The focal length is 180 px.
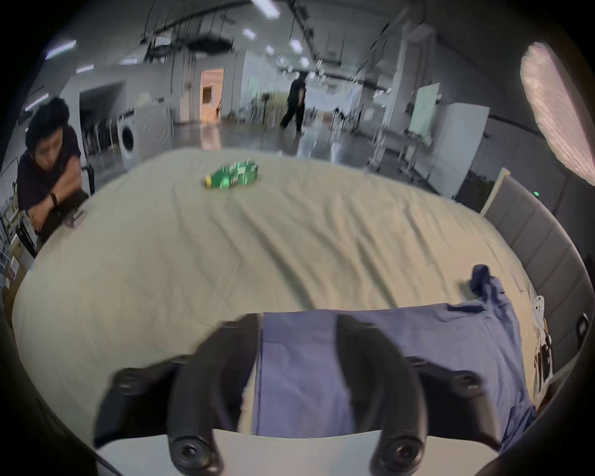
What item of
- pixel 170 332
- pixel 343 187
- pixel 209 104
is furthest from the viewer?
pixel 209 104

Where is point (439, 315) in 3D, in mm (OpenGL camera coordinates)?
(238, -129, -216)

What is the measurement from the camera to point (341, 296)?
235 mm

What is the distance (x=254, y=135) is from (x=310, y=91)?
352.4cm

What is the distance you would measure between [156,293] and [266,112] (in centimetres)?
593.8

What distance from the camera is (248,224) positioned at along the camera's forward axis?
0.33m

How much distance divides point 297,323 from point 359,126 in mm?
6930

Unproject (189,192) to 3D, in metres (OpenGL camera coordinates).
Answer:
(-0.283, 0.121, -0.396)

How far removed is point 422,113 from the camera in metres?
2.50

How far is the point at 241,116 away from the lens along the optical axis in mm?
4761

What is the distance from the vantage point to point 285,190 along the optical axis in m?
0.46

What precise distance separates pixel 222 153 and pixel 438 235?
2.889 ft

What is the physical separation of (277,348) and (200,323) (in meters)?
0.10

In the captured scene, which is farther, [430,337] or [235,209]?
[235,209]

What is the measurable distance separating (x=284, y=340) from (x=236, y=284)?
98 millimetres

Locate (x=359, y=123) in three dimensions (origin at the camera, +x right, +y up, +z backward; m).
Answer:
(2.195, 4.133, -5.217)

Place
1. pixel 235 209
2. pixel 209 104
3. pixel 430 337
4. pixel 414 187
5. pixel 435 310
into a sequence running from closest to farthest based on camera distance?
pixel 430 337 → pixel 435 310 → pixel 235 209 → pixel 414 187 → pixel 209 104

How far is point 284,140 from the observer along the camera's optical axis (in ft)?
11.03

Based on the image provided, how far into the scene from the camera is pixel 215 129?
4.05 m

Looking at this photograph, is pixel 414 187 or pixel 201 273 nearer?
pixel 201 273

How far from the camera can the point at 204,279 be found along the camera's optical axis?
8.73 inches

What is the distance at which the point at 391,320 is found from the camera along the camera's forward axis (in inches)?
8.16

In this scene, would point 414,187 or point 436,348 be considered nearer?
point 436,348
